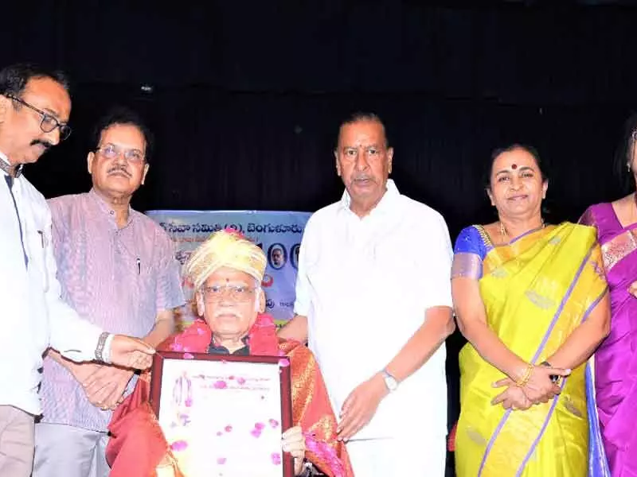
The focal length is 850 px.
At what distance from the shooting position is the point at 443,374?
3244mm

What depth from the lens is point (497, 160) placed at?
10.7 feet

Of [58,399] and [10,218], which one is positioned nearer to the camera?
[10,218]

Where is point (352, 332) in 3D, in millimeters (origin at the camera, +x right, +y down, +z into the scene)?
(126, 350, 3169)

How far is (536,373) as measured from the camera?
2935mm

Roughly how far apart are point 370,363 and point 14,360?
4.11 feet

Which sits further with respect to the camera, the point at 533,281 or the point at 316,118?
the point at 316,118

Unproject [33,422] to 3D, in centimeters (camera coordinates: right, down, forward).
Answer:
(-87, 56, 262)

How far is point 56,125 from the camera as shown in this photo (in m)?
2.67

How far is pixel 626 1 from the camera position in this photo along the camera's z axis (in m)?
6.98

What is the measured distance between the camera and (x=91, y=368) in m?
3.04

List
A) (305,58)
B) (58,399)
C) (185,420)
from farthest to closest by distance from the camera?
(305,58)
(58,399)
(185,420)

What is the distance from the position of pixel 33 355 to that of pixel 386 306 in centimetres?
126

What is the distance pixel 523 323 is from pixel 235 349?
1.05 m

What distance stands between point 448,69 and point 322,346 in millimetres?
4204

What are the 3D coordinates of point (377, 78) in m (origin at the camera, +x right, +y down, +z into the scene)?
(0.46, -1.26, 6.74)

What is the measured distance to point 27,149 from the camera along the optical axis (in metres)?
2.64

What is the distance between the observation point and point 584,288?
121 inches

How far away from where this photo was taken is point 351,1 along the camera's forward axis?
21.8 feet

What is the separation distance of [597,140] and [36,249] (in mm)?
5712

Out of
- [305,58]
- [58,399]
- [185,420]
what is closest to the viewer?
[185,420]

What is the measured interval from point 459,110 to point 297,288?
13.2 ft

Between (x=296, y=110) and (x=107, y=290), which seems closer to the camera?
(x=107, y=290)
